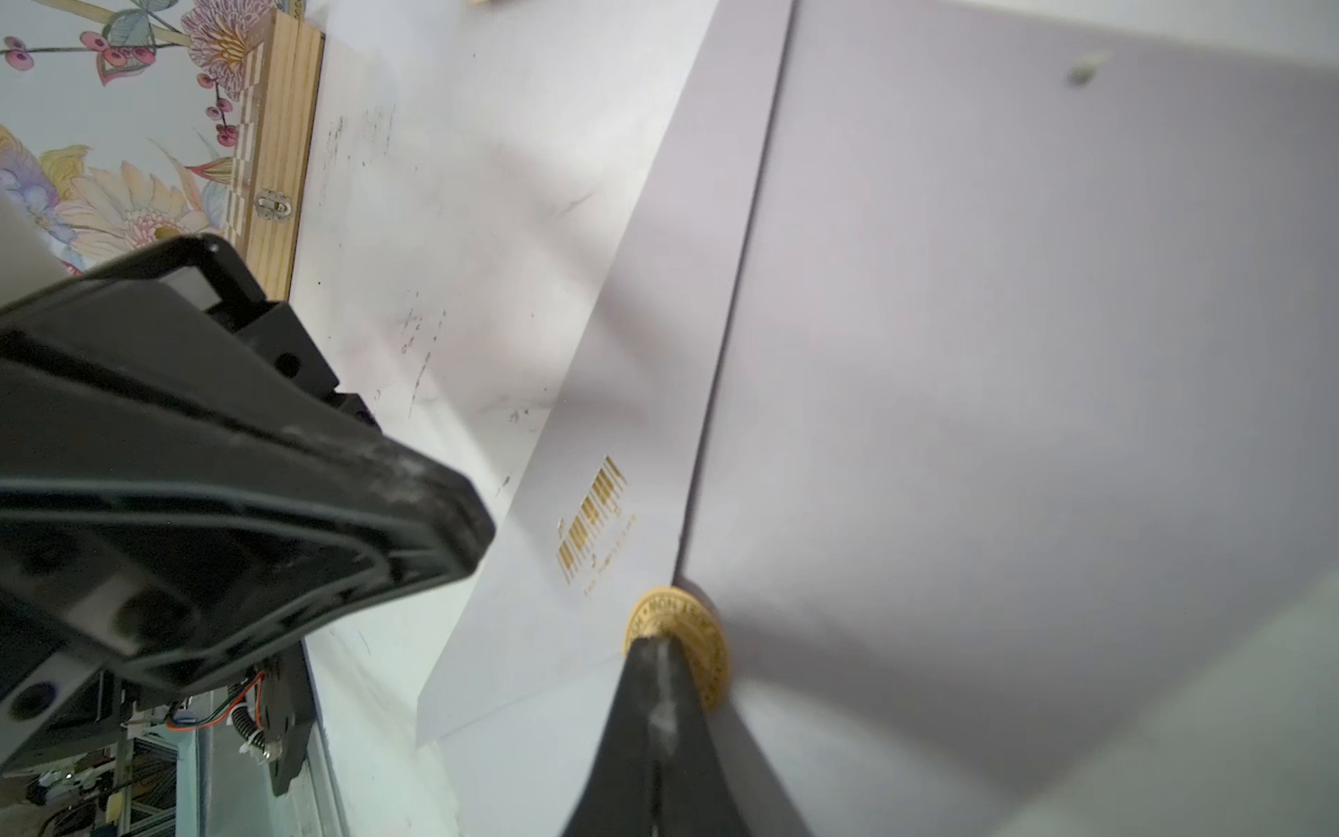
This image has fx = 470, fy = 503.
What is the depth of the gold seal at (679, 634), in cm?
9.8
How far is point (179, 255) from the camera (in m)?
0.107
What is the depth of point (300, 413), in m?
0.074
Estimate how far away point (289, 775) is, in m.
0.276
